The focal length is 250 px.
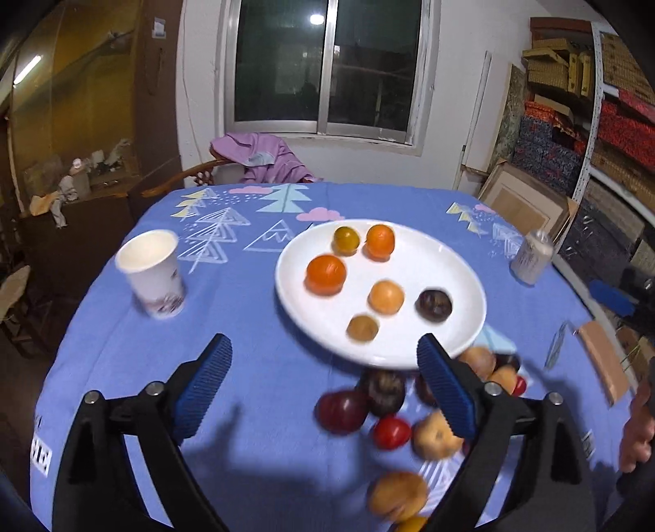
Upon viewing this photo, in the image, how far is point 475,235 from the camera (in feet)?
1.528

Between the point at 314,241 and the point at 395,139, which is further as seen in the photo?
the point at 395,139

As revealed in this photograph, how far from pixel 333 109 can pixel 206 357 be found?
4.896 ft

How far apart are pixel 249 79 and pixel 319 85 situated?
40.0cm

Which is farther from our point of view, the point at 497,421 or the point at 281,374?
the point at 281,374

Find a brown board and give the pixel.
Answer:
(604,360)

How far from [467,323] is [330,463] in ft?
0.677

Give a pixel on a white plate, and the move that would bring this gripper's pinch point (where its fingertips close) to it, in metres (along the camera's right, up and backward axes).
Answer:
[459,262], offset (0.195, 0.045, -0.195)

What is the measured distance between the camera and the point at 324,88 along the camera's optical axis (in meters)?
1.129

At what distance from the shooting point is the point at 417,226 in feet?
1.513

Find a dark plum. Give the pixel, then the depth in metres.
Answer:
(434,305), 0.262 metres

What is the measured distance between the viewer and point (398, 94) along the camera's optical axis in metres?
1.181

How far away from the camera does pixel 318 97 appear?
1.186m

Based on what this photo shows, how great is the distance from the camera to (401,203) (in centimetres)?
53.3

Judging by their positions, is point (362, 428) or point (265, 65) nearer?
point (362, 428)

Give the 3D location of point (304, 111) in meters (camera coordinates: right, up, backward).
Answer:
(-0.109, 0.909, -1.245)

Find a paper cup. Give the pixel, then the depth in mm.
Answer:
(152, 272), 205 mm

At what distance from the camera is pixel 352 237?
1.135ft

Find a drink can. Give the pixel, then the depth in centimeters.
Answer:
(532, 258), 32.4 centimeters

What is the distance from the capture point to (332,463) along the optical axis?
0.513ft

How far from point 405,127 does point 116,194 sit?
5.118 feet

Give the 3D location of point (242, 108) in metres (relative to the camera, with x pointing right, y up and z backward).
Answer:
(-0.472, 0.939, -1.194)
